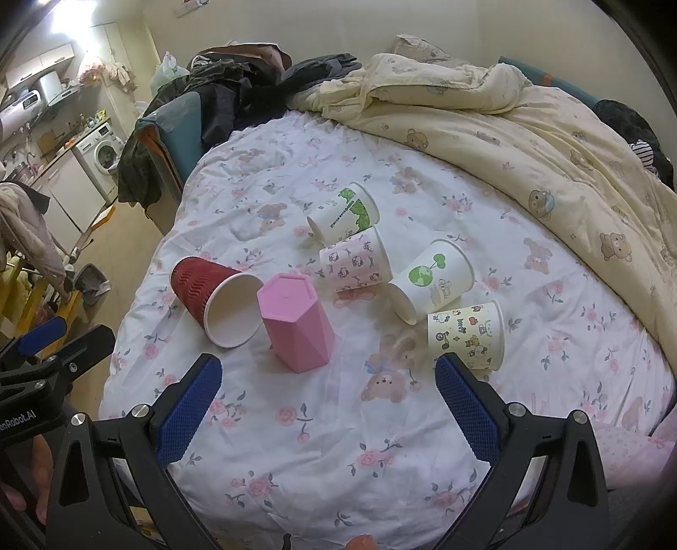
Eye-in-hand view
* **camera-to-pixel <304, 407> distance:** 0.236 m
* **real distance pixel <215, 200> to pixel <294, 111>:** 0.589 m
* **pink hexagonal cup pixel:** <296, 324>
